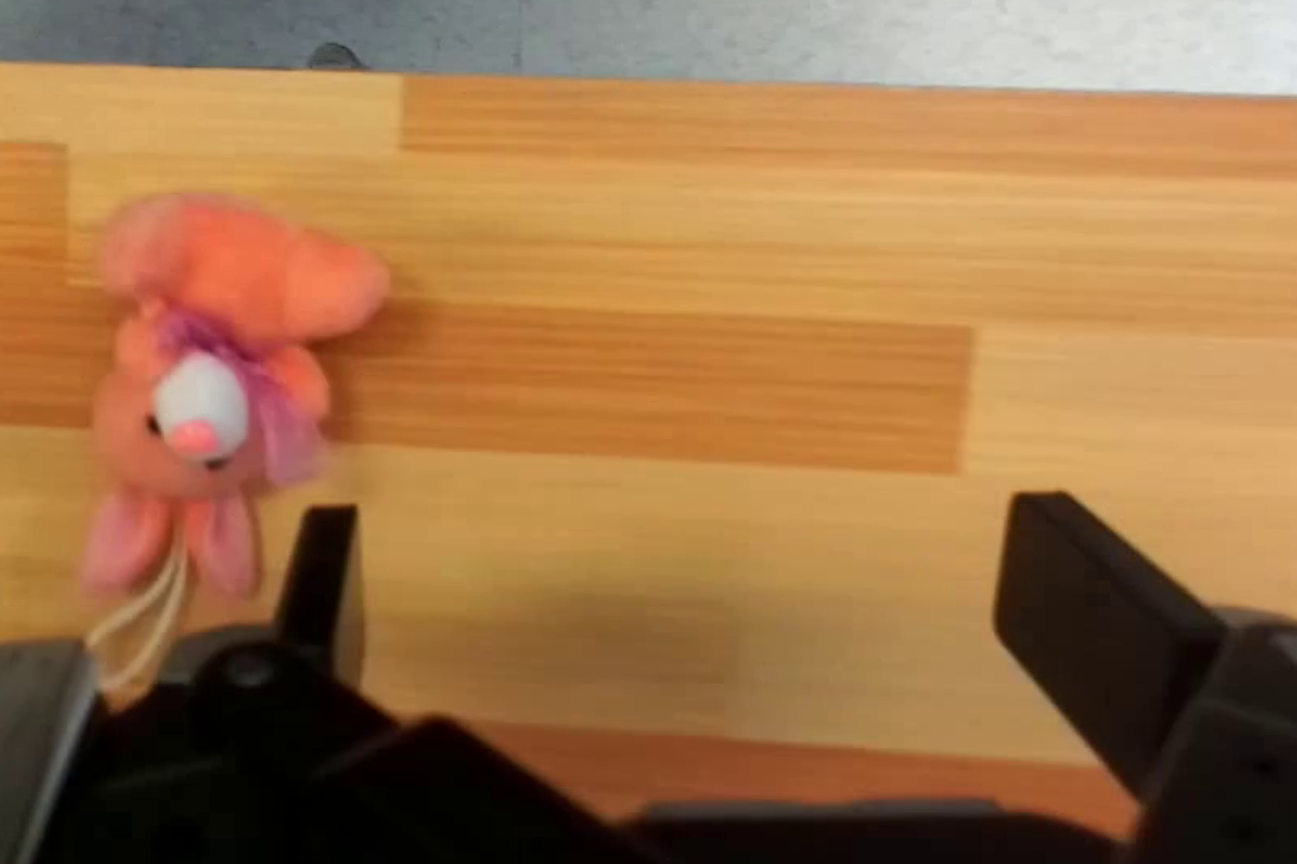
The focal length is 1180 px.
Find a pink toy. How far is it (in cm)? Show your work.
Position in the image: (245, 287)
Edge pixels: (225, 591), (249, 205)
Apparent size = √((249 - 225)² + (591 - 205)²) = 387 px
True size ≈ 8.3 cm
Distance = focal length · true size / apparent size = 1180 · 8.3 / 387 = 25.3 cm
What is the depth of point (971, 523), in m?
0.240
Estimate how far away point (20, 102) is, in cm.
25.5
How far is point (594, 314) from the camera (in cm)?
24.7
